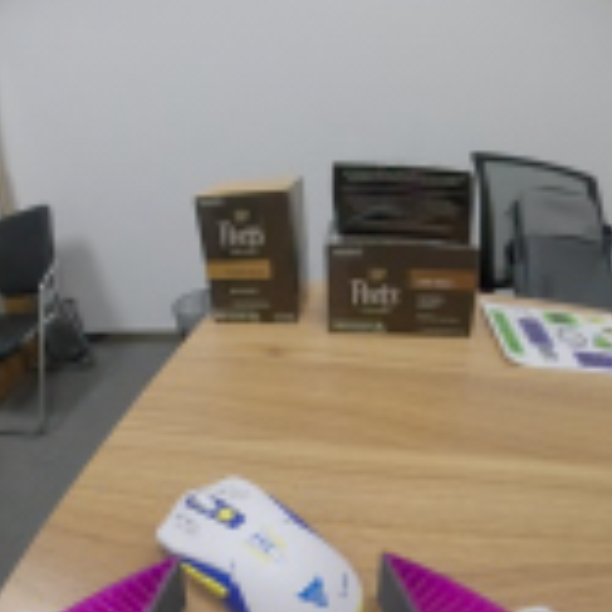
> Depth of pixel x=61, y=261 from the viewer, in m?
1.93
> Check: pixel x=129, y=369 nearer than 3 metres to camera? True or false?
True.
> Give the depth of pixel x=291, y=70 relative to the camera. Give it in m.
1.46
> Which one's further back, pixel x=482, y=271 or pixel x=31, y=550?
pixel x=482, y=271
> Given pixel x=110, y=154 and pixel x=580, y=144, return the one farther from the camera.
pixel x=110, y=154
